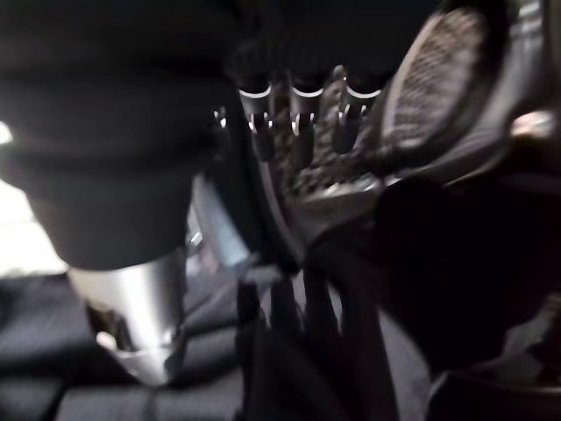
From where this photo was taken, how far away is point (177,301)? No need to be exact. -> About 9 centimetres.
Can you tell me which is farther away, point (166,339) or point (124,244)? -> Point (166,339).
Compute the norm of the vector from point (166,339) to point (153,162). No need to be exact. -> About 6 centimetres.
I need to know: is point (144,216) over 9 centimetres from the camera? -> No.
